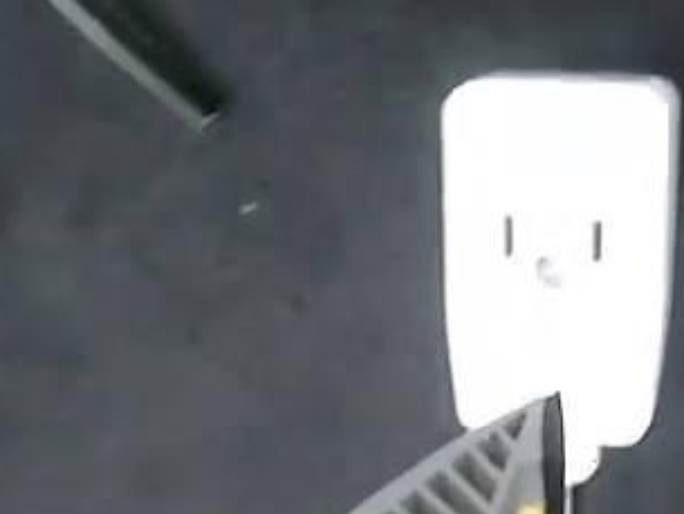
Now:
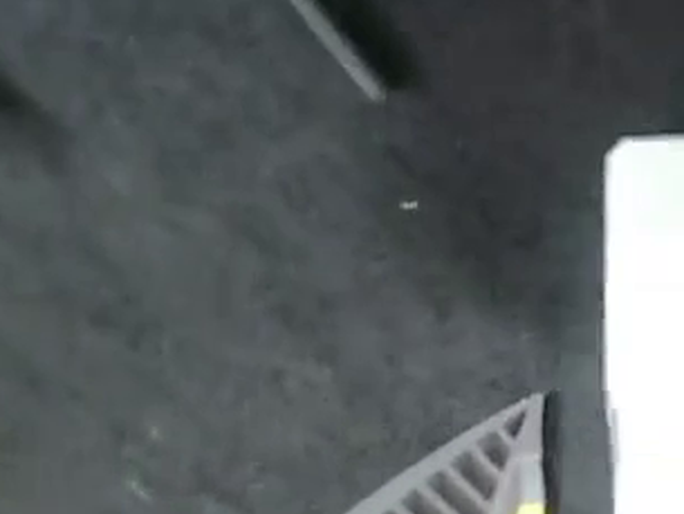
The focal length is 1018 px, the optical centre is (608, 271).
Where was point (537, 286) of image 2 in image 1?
[371, 258]
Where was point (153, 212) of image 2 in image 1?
[54, 258]
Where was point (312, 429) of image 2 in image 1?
[219, 428]
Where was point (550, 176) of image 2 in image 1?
[357, 158]
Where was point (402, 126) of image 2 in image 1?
[228, 142]
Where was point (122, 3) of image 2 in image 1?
out of view
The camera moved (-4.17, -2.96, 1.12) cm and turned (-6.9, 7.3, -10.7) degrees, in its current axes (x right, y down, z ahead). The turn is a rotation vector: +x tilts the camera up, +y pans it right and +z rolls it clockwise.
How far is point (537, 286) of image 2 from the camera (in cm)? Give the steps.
Same point in image 1: (371, 258)
Lens distortion: small
Corrected for the turn = (371, 258) rotated by (6.9, -7.3, 10.7) degrees = (245, 73)
Parallax in x = 245 - 537 = -292 px
Pixels from centre = 245 - 608 = -363 px
Depth = (focal length * move right - pixels from centre * move ahead) / parallax = (1018 * (-4.17) - (-363) * 1.12) / (-292) = (-4245.06 - (-406.56)) / (-292) = -3838.5 / (-292) = 13.1 cm
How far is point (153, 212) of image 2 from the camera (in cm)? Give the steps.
Same point in image 1: (54, 258)
Lens distortion: small
Corrected for the turn = (54, 258) rotated by (6.9, -7.3, 10.7) degrees = (-112, 2)
Parallax in x = -112 - 153 = -265 px
Pixels from centre = -112 - 608 = -720 px
Depth = (focal length * move right - pixels from centre * move ahead) / parallax = (1018 * (-4.17) - (-720) * 1.12) / (-265) = (-4245.06 - (-806.4)) / (-265) = -3438.66 / (-265) = 13.0 cm
